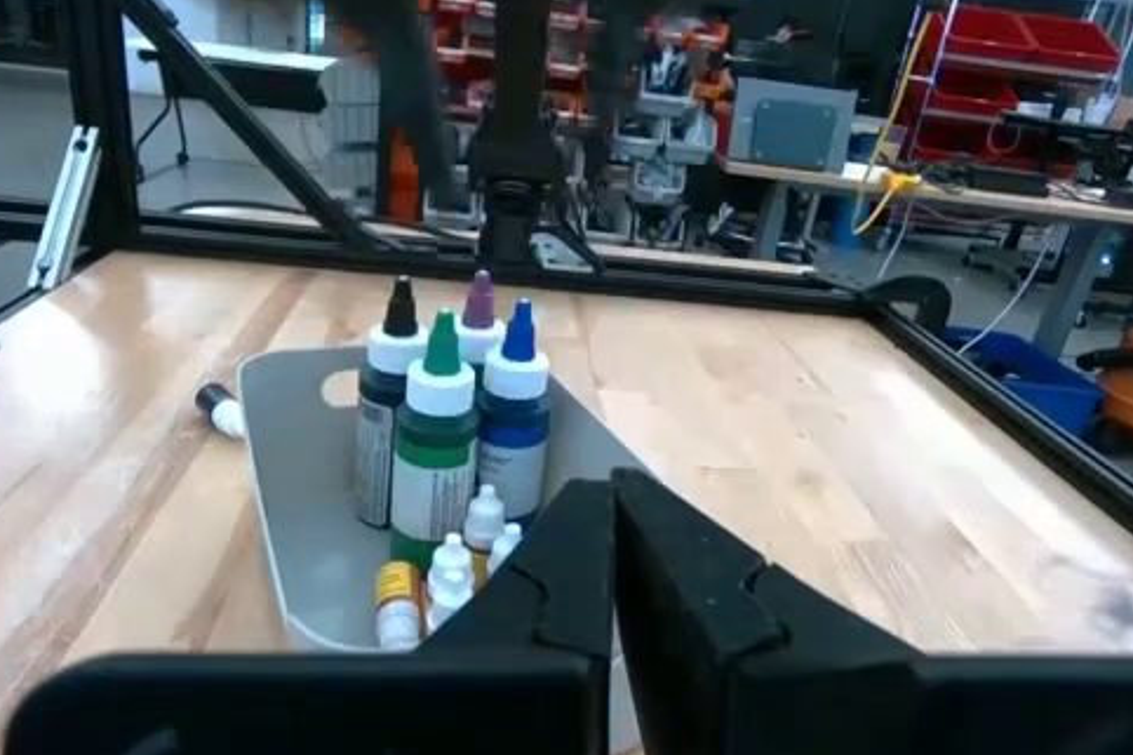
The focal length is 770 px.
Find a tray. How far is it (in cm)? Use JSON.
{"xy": [330, 551], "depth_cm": 34.5}
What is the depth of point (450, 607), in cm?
27.8
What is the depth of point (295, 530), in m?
0.357
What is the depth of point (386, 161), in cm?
232.0
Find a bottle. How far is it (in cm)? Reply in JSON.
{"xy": [398, 339], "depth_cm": 32.8}
